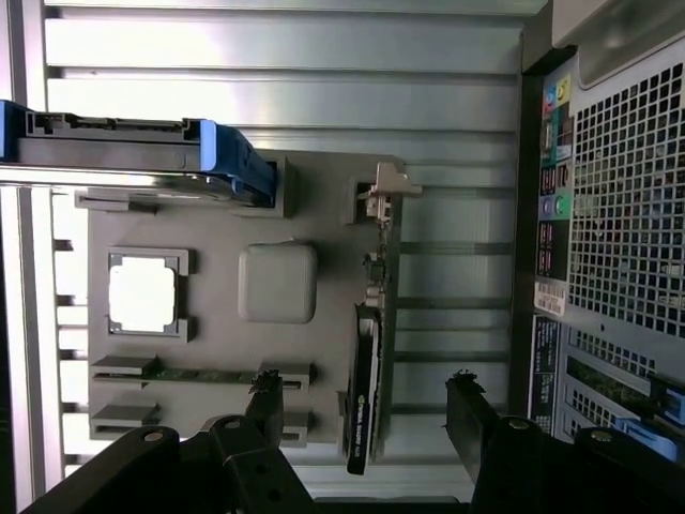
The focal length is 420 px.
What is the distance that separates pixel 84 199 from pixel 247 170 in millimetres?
138

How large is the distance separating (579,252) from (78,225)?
32.7cm

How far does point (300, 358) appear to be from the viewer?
299 mm

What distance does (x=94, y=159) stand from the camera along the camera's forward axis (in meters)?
0.142

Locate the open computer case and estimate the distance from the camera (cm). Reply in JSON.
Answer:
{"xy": [621, 214], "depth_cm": 20.3}

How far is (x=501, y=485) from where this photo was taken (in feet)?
0.247

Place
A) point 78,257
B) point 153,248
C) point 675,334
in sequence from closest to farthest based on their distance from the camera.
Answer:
point 675,334 < point 153,248 < point 78,257

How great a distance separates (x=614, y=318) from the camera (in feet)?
0.681

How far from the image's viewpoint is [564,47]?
0.238 metres

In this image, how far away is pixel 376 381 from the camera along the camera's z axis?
0.225 meters

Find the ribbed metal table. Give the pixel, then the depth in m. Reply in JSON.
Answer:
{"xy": [279, 64], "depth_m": 0.290}

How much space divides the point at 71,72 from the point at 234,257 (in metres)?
0.173

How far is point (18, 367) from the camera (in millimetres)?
302

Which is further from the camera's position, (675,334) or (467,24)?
(467,24)

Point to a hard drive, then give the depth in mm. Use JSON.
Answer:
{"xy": [119, 145], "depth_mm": 141}

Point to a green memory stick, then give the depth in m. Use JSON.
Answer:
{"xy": [183, 375], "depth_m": 0.282}

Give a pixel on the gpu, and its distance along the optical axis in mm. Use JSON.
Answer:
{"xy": [364, 423], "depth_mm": 228}

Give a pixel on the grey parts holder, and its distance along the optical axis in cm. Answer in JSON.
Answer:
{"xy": [215, 337], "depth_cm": 29.5}

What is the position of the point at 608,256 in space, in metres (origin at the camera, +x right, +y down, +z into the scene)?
(0.137, -0.003, 0.214)

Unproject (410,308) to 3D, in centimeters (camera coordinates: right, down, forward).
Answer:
(5.0, 3.3, 30.3)

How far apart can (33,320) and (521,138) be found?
1.197 ft

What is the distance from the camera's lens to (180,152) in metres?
0.142

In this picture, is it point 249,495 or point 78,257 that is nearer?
point 249,495
